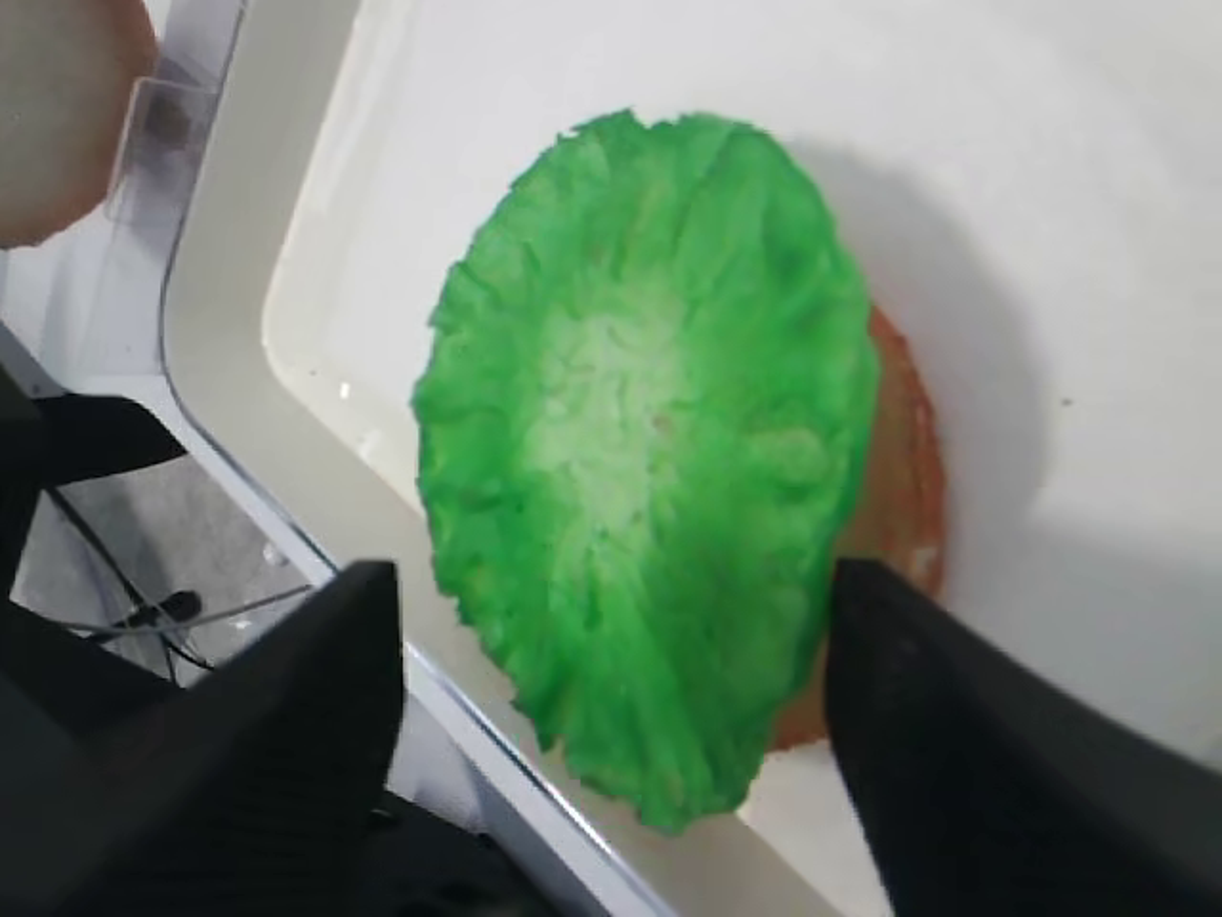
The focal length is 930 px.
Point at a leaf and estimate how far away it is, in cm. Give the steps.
Pixel: (640, 440)
Endpoints: (561, 748), (715, 115)
Size in pixels = sqrt((715 - 561)**2 + (748 - 115)**2) = 651 px
Physical size ~ 9.6 cm
Depth = focal length * physical size / size in pixels = 930 * 9.6 / 651 = 13.7 cm
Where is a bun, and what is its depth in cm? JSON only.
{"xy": [917, 480], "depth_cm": 15.8}
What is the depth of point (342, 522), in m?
0.23
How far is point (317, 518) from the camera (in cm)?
23.3
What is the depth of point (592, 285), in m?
0.14
